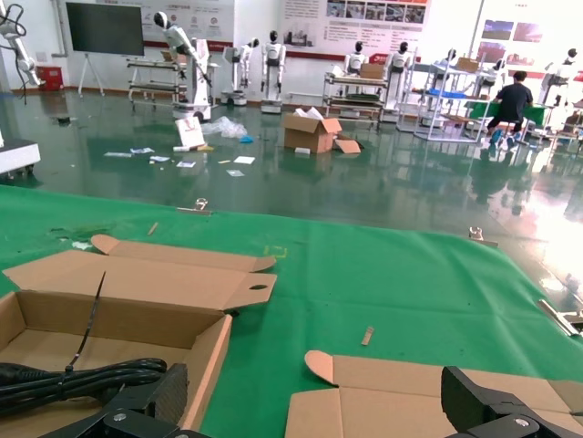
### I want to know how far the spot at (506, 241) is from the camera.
I'd estimate 265.1 cm.

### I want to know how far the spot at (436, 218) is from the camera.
I'd estimate 293.3 cm.

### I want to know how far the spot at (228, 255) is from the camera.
I'd estimate 60.5 cm.

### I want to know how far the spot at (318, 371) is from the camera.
I'd estimate 37.8 cm.

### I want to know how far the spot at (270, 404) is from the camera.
I'd estimate 34.9 cm.

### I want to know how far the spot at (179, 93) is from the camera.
I'd estimate 539.2 cm.

